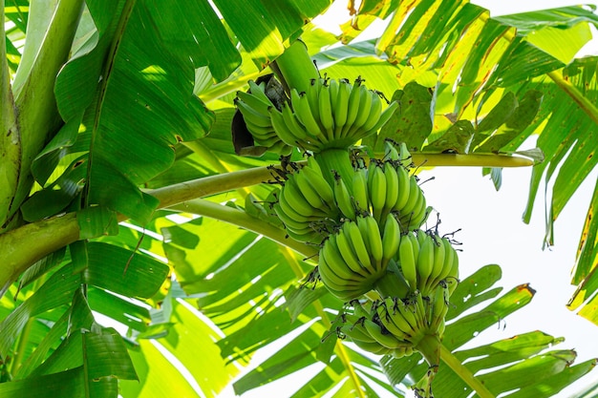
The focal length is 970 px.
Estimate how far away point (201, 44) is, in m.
2.23
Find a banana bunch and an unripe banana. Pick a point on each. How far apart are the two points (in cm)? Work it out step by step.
Banana bunch: at (330, 115), depth: about 216.9 cm
Unripe banana: at (425, 261), depth: about 200.9 cm
Offset across the image: about 37.2 cm
Depth offset = 216.9 - 200.9 = 16.0 cm
Straight-line distance = sqrt(offset across the image^2 + depth offset^2) = sqrt(37.2^2 + 16.0^2) = 40.5 cm
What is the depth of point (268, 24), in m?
2.20
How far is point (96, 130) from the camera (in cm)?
226.3
